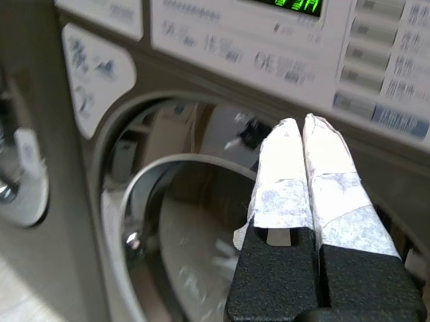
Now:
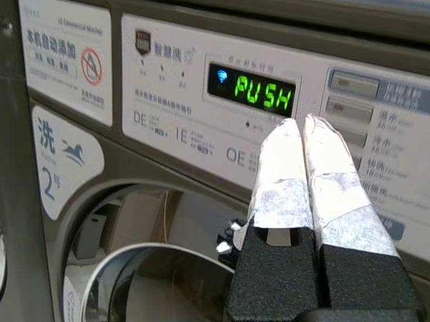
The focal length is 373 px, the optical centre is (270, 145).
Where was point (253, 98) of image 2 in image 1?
[282, 0]
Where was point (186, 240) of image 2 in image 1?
[218, 150]
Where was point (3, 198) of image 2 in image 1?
[42, 121]
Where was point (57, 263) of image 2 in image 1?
[95, 179]
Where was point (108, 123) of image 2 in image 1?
[138, 36]
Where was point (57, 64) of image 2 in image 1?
out of view
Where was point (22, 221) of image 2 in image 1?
[60, 143]
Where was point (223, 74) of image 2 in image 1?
out of view
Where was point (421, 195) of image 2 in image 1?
out of view
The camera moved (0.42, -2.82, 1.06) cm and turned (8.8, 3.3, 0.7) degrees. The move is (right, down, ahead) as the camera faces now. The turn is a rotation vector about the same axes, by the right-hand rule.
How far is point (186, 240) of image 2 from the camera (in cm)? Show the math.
Match in image 1: (218, 150)
Lens distortion: small
Corrected for the turn = (218, 150) rotated by (-8.8, -3.3, -0.7) degrees = (195, 209)
Parallax in y = 209 - 240 = -31 px
Pixels from centre = 209 - 145 = 64 px
Depth = (focal length * move down - pixels from centre * move ahead) / parallax = (373 * (-2.82) - 64 * 1.06) / (-31) = (-1051.86 - 67.84) / (-31) = -1119.7 / (-31) = 36.1 cm
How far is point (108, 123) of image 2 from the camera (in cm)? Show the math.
Match in image 1: (138, 36)
Lens distortion: small
Corrected for the turn = (138, 36) rotated by (-8.8, -3.3, -0.7) degrees = (117, 96)
Parallax in y = 96 - 123 = -27 px
Pixels from centre = 96 - 145 = -49 px
Depth = (focal length * move down - pixels from centre * move ahead) / parallax = (373 * (-2.82) - (-49) * 1.06) / (-27) = (-1051.86 - (-51.94)) / (-27) = -999.92 / (-27) = 37.0 cm
